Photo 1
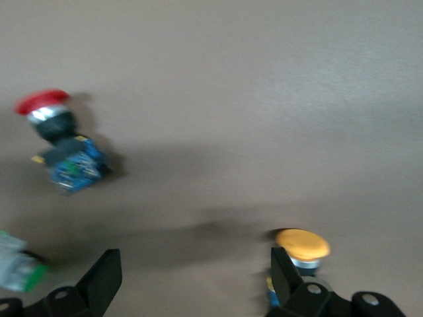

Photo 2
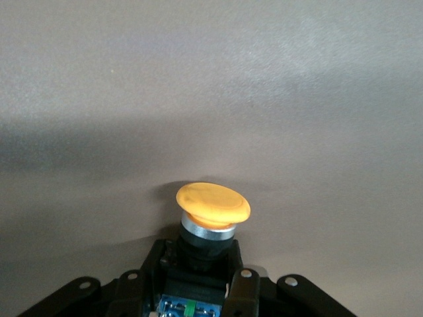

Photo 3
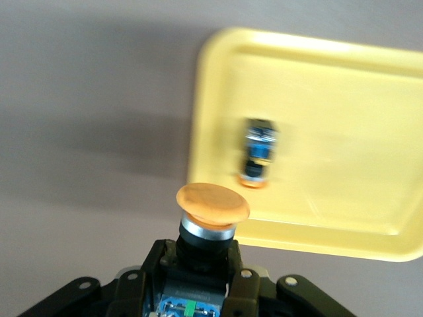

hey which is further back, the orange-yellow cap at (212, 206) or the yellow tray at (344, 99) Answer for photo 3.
yellow tray
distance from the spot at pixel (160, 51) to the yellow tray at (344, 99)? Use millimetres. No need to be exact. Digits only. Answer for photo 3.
203
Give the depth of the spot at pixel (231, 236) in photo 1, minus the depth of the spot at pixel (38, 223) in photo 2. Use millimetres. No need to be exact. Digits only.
77
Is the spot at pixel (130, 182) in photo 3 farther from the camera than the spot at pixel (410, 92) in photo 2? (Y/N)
Y
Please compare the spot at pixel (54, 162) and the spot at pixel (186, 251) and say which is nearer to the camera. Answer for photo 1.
spot at pixel (54, 162)
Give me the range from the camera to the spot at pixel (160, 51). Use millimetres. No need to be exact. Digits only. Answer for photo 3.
264
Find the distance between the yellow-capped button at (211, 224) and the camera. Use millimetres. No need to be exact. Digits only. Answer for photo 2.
128
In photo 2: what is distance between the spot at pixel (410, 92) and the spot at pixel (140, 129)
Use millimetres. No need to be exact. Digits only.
171
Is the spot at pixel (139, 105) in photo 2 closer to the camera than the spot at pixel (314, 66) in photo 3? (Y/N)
Y
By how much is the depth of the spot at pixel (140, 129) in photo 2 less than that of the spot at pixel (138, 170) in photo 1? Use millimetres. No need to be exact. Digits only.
78
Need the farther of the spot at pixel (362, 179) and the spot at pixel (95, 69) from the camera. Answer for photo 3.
spot at pixel (362, 179)
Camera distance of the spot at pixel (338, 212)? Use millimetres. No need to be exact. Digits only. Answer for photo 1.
220
